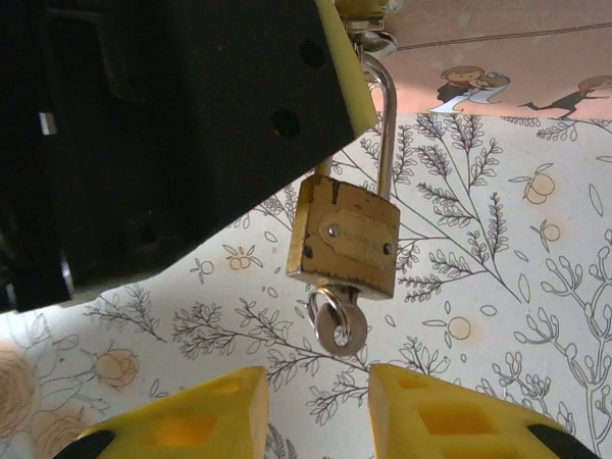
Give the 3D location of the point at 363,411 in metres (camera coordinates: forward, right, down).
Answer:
(0.159, 0.023, 0.073)

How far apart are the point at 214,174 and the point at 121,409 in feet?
0.493

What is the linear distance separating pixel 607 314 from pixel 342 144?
0.146m

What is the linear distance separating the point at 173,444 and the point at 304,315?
106mm

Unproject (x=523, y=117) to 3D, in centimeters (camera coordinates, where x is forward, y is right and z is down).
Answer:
(16.9, 9.4, -4.8)

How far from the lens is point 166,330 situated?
0.563 feet

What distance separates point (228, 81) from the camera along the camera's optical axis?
6.6 cm

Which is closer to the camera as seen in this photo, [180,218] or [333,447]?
[180,218]

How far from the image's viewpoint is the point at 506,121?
0.170 m

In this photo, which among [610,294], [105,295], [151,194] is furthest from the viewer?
[105,295]

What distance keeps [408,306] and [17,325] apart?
17.3 centimetres

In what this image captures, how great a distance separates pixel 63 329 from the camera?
0.578ft

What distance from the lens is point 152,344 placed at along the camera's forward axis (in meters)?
0.171

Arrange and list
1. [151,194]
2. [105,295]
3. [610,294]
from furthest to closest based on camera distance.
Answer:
[105,295] > [610,294] > [151,194]

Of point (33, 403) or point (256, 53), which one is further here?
point (33, 403)

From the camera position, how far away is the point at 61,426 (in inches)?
6.69

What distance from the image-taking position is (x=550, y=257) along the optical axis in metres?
0.160

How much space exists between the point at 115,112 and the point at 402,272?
13.0 cm

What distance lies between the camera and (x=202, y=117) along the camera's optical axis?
0.063 metres

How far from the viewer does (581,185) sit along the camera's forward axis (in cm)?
16.3

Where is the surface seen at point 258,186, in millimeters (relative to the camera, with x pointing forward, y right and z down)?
(65, -8, -7)

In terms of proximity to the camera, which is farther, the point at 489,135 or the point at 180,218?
the point at 489,135
